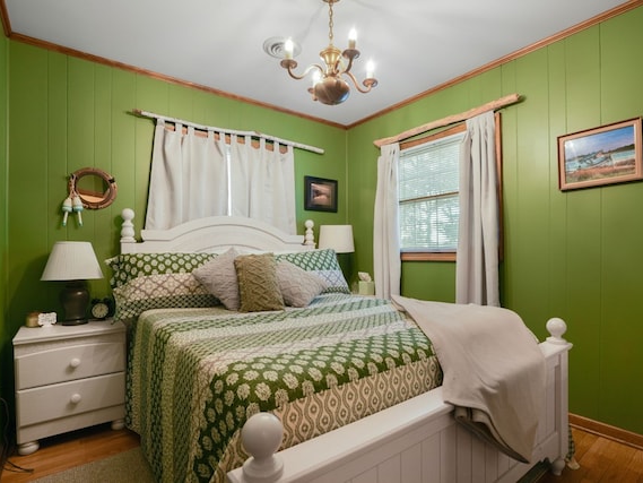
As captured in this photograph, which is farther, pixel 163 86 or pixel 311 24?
pixel 163 86

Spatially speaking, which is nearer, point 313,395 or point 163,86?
point 313,395

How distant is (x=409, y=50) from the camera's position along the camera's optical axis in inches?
101

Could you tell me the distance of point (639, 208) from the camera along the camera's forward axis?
6.65ft

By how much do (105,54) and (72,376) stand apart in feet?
7.18

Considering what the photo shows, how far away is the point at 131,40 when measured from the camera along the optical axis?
252 centimetres

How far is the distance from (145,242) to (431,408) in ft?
7.91

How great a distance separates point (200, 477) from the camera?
3.59ft

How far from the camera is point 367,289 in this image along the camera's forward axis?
3581 mm

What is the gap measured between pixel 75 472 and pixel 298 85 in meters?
2.98

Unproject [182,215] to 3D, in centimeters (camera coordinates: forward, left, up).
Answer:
(304, 112, 21)

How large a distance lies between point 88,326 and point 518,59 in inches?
135

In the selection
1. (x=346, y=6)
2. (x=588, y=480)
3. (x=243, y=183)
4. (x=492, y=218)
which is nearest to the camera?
(x=588, y=480)

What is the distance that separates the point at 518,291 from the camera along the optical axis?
2.60m

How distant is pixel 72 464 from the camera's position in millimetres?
2011

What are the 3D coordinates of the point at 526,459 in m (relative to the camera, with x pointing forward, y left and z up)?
(1.25, -0.71, -0.76)

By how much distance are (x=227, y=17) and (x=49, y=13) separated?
1.06 meters

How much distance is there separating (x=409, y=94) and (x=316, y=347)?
2.74 m

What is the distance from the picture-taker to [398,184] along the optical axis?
11.6ft

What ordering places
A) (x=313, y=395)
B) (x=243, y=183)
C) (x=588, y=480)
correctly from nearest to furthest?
(x=313, y=395) < (x=588, y=480) < (x=243, y=183)

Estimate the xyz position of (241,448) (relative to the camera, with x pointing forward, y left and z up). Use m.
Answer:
(0.96, 0.21, -0.54)

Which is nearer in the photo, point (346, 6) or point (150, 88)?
point (346, 6)

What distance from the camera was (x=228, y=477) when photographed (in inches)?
31.4
